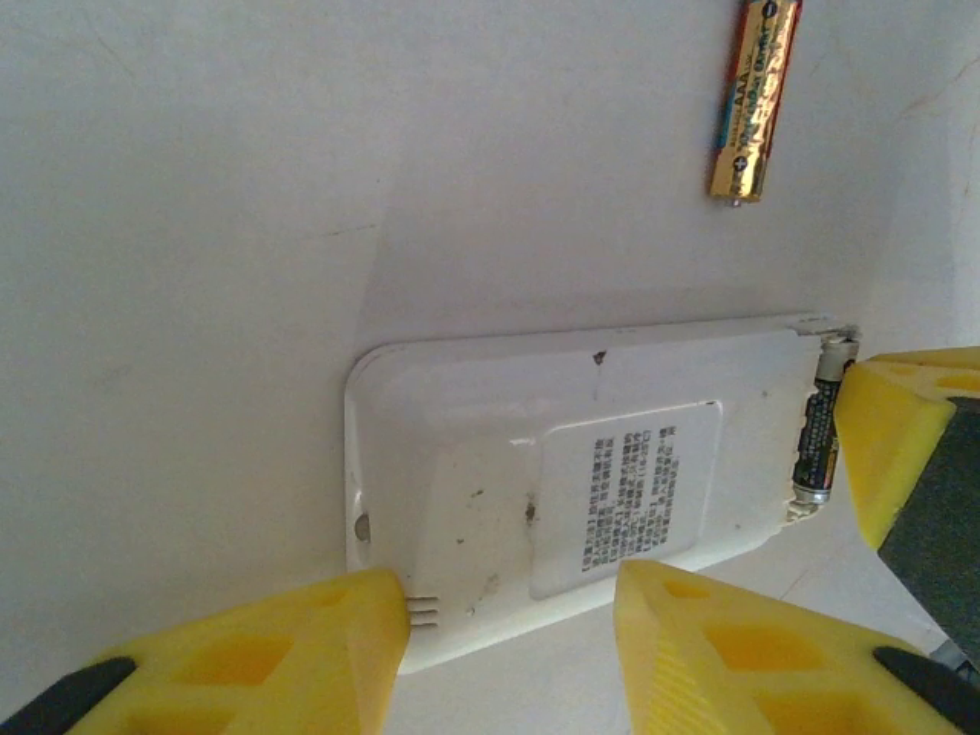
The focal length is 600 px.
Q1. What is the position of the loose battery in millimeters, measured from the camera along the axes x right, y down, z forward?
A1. [49, -50, 112]

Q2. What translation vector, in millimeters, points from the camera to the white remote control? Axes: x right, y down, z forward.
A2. [7, 14, 92]

